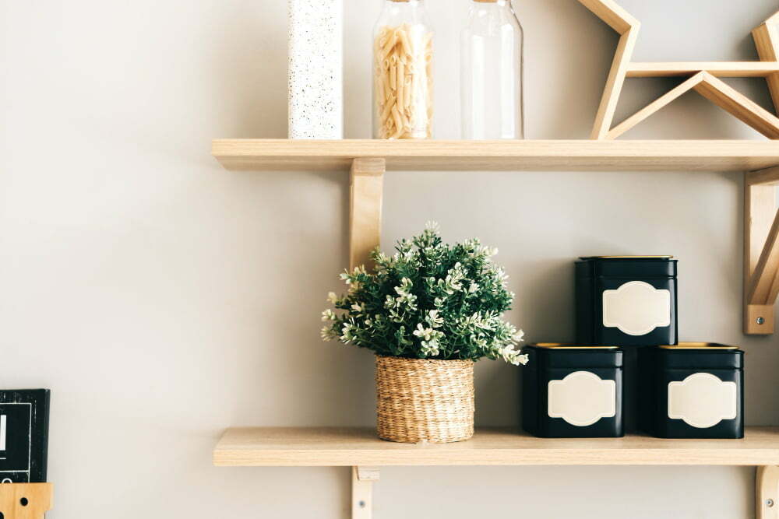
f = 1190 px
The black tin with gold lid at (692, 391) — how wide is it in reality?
0.3 feet
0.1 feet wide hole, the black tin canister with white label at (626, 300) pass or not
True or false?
false
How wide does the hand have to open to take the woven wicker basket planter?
0.3 feet
